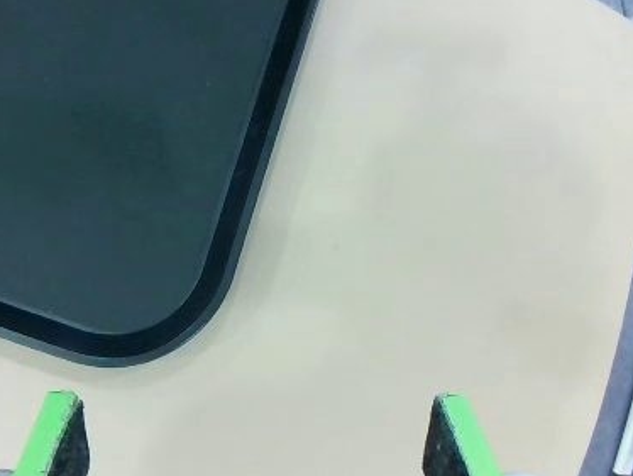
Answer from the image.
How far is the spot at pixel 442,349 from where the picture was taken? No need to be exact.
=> Somewhere near 32 centimetres.
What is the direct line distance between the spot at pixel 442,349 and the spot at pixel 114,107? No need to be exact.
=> About 21 centimetres apart.
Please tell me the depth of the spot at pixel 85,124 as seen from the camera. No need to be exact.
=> Maybe 28 centimetres.
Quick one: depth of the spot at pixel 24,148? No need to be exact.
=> About 27 centimetres from the camera.
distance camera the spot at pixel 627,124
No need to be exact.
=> Estimated at 36 centimetres.
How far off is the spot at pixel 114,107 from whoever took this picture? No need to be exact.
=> Roughly 28 centimetres.
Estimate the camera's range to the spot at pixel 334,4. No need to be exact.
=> Roughly 32 centimetres.
